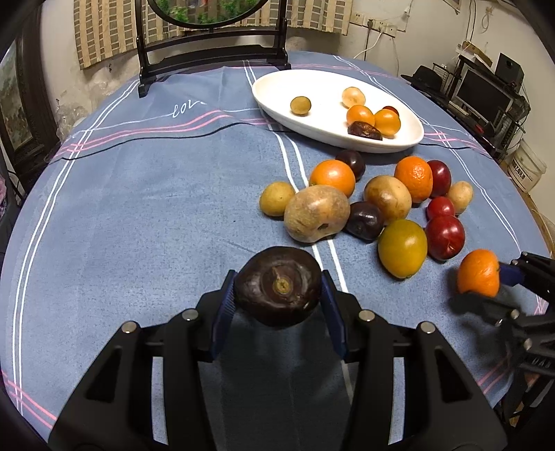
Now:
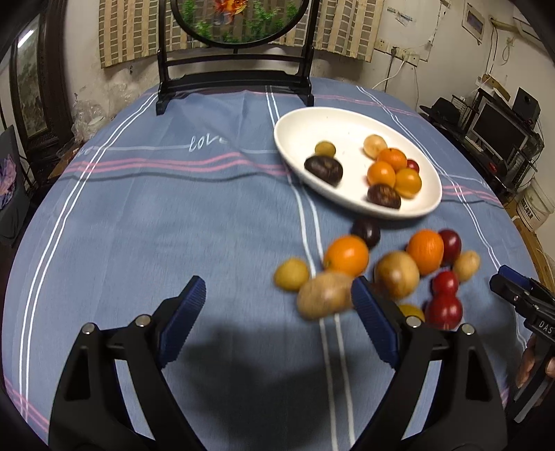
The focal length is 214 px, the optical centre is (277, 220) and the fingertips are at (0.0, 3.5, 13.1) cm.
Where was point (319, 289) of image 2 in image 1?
[305, 198]
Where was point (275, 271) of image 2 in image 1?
[260, 197]
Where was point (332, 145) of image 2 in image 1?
[307, 99]
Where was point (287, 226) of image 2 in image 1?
[270, 163]
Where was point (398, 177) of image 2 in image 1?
[377, 116]
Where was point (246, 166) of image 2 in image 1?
[227, 119]
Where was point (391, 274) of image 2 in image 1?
[381, 194]
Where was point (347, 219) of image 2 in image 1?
[329, 154]
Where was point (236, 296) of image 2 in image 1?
[222, 228]
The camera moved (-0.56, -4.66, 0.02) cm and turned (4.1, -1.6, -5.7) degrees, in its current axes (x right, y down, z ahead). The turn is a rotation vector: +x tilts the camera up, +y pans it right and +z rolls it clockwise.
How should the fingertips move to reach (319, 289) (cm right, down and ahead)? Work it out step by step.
In image 1: (305, 198)
Lens distortion: small
Corrected for the turn = (305, 198) rotated by (-4.1, 1.6, 5.7) degrees = (312, 216)
Parallax in y = 216 - 289 = -73 px
Pixels from centre = 216 - 220 = -4 px
Depth = (focal length × move down - pixels from centre × move ahead) / parallax = (214 × (-4.66) - (-4) × 0.02) / (-73) = (-997.24 - (-0.08)) / (-73) = -997.16 / (-73) = 13.7 cm
Right of the camera ≈ 2.9 cm
Down from the camera ≈ 4.7 cm
Offset = (right, down, depth) - fingertips = (2.9, 4.7, 13.7) - (0.0, 3.5, 13.1) = (2.9, 1.2, 0.6) cm
If I closed now, would that point be between the fingertips? maybe
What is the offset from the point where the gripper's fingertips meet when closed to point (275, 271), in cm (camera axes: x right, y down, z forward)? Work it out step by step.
In image 1: (260, 197)
Lens distortion: small
Corrected for the turn = (260, 197) rotated by (-4.1, 1.6, 5.7) degrees = (268, 211)
Parallax in y = 211 - 271 = -60 px
Pixels from centre = 211 - 220 = -9 px
Depth = (focal length × move down - pixels from centre × move ahead) / parallax = (214 × (-4.66) - (-9) × 0.02) / (-60) = (-997.24 - (-0.18)) / (-60) = -997.06 / (-60) = 16.6 cm
Right of the camera = (x - centre x) × depth / focal length = (275 - 277) × 16.6 / 214 = -0.2 cm
Down from the camera = (y - centre y) × depth / focal length = (271 - 220) × 16.6 / 214 = 4.0 cm
Offset = (right, down, depth) - fingertips = (-0.2, 4.0, 16.6) - (0.0, 3.5, 13.1) = (-0.2, 0.5, 3.5) cm
If I closed now, would that point be between the fingertips? no
